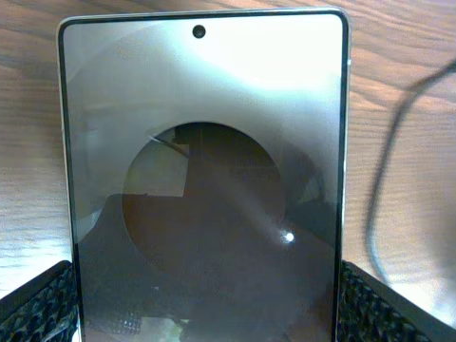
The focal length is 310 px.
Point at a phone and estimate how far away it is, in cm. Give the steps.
Position in the image: (205, 91)
Opposite edges: (67, 179), (343, 174)
Apparent span = √((343 − 67)² + (179 − 174)²) = 276 px
Physical span ≈ 7.9 cm
Depth = focal length × physical span / apparent span = 310 × 7.9 / 276 = 8.9 cm
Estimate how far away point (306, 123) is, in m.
0.085
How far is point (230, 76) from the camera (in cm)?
8.3
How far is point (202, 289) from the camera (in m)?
0.092
